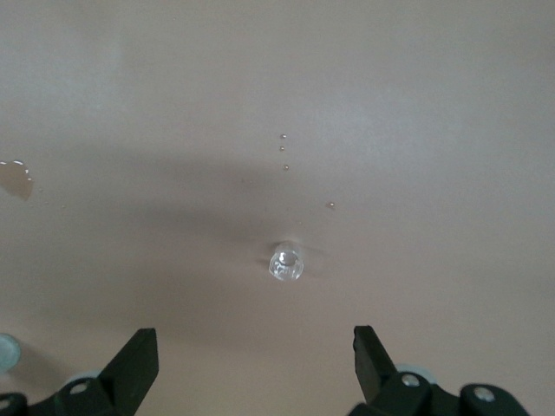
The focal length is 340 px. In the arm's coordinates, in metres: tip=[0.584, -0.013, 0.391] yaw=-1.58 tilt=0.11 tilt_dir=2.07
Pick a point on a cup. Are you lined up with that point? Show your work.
Cup: pixel (285, 263)
Going straight down, the gripper lands at: (292, 205)
Gap right in the picture ≈ -0.012 m
Gap up in the picture ≈ -0.099 m
Picture right, in the arm's axes = (cos(yaw), sin(yaw)) = (cos(-1.58), sin(-1.58)) = (-0.009, -1.000)
Picture up, in the arm's axes = (-sin(yaw), cos(yaw)) = (1.000, -0.009)
Move = gap right × picture right + gap up × picture up = -0.012 × (-0.009, -1.000) + (-0.099) × (1.000, -0.009) = (-0.099, 0.013) m
Goal = tip + move = (0.584, -0.013) + (-0.099, 0.013) = (0.485, 0.000) m
Length of the move = √((-0.099)² + 0.013²) = 0.100 m
Lined up (within 0.02 m)? 0.100 ≥ 0.02, so no
